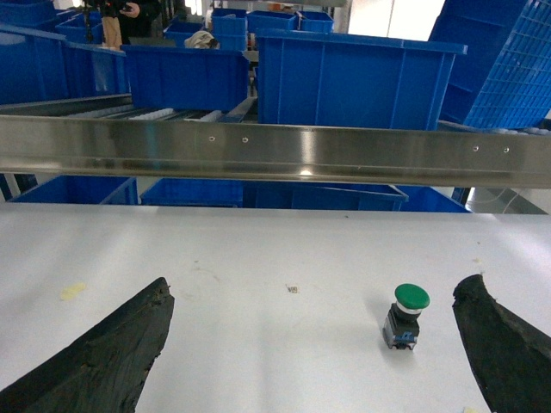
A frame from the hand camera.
(1) Compute the depth of the spot at (372, 171) in camera coordinates.
Solution: Looks like 60.9 cm.
(2) Work out how far the spot at (68, 323) is from the camera's viewpoint.
Solution: Approximately 41.8 cm.
(3) Looking at this photo, what's the depth of the spot at (430, 76)?
Solution: Its depth is about 57.2 cm.
(4) Relative to the camera, is the spot at (478, 358) nearer than the spot at (81, 264)? Write 1 for yes and 0 for no.
Solution: 1
(5) I want to know how far the spot at (354, 280) is from the camera.
Solution: It's roughly 51.4 cm from the lens.
